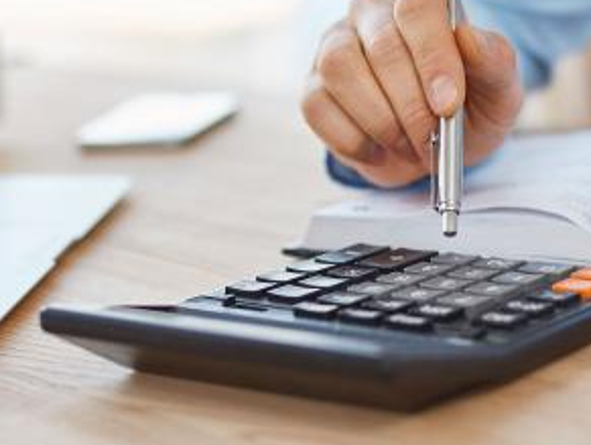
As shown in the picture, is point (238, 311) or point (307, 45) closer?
point (238, 311)

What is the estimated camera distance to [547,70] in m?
1.41

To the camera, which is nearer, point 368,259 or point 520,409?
point 520,409

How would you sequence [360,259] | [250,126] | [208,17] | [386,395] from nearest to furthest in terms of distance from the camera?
1. [386,395]
2. [360,259]
3. [250,126]
4. [208,17]

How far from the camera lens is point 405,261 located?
0.83m

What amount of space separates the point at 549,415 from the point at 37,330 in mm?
296

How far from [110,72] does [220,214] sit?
690mm

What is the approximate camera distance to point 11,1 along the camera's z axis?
3072 mm

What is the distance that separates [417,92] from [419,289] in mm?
219

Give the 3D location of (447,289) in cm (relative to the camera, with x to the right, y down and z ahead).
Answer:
(7, 3, 76)

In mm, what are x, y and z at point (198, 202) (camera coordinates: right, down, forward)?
(-66, -14, 1139)

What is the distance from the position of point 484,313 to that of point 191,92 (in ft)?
2.93

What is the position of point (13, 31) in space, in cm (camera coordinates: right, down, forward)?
(-52, -35, 310)

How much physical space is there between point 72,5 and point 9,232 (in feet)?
6.97

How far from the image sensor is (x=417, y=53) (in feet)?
3.10

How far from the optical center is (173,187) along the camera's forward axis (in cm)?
119

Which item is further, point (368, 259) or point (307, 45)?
point (307, 45)

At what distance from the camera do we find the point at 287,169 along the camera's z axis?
4.05ft

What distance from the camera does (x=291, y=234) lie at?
1030mm

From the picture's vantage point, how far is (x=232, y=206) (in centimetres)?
112

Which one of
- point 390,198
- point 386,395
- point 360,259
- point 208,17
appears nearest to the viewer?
point 386,395

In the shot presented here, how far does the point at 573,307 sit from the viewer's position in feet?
2.50

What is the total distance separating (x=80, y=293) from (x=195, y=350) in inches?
9.0
